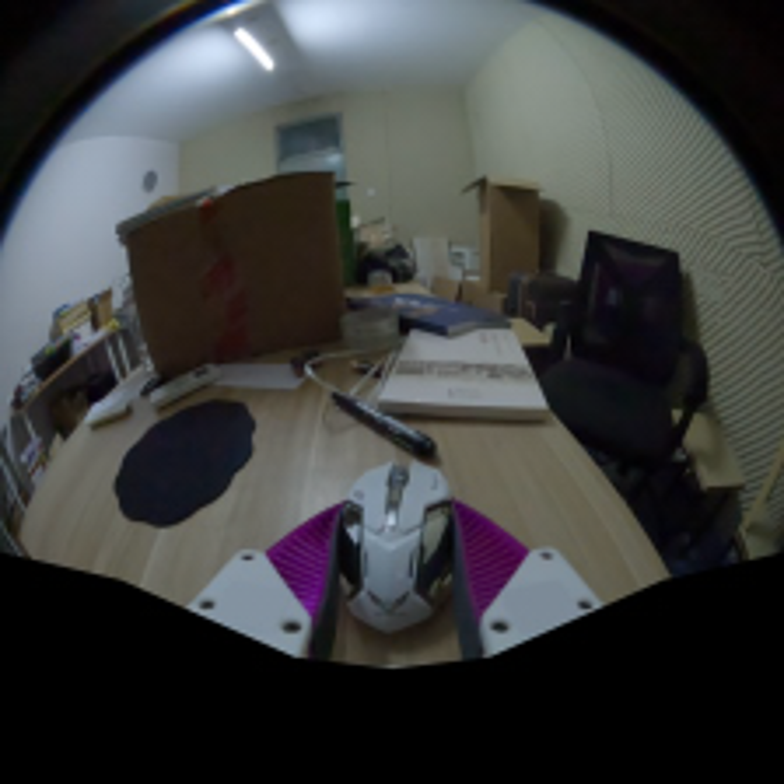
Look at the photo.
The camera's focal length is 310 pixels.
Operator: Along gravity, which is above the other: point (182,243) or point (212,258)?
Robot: Point (182,243)
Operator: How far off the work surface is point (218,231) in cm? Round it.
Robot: Approx. 24 cm
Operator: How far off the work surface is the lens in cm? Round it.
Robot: Approx. 18 cm
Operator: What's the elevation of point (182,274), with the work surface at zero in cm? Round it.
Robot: Approx. 18 cm
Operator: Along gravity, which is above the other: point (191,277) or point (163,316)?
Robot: Point (191,277)
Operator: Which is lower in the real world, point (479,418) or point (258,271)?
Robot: Point (479,418)
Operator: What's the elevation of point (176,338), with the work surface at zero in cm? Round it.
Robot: Approx. 7 cm
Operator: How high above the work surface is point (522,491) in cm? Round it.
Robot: Approx. 0 cm
